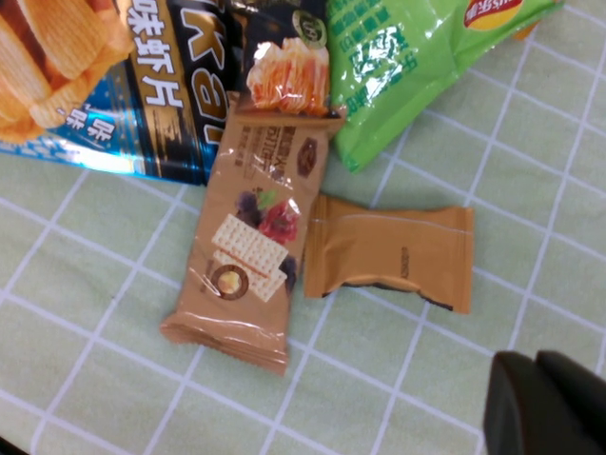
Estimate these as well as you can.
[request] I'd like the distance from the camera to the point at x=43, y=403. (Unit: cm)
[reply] 25.3cm
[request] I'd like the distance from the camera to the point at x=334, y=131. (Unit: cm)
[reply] 29.6cm
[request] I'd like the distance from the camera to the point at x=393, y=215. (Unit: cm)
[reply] 28.6cm
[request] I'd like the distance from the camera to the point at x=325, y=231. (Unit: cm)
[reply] 28.8cm
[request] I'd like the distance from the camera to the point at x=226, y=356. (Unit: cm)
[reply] 27.2cm
